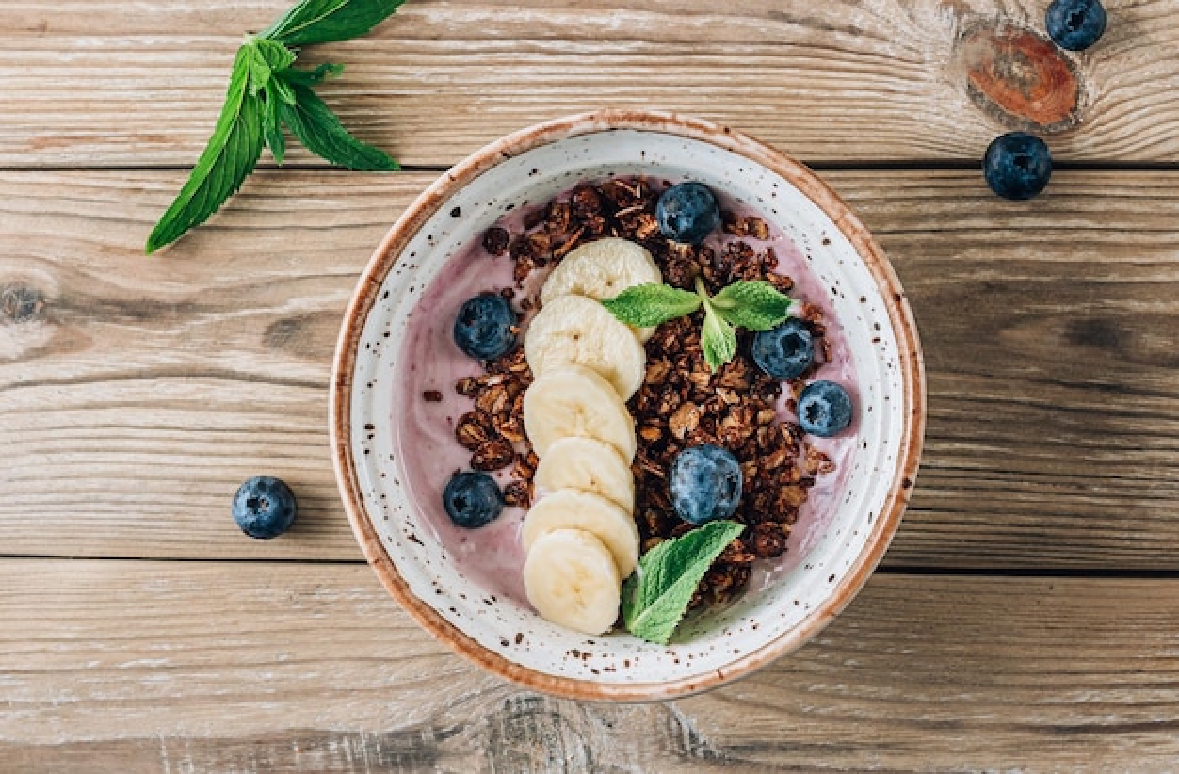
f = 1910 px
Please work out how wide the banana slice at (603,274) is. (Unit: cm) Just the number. 2.7
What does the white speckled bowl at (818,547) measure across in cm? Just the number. 13.9
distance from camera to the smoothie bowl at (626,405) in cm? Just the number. 47.6
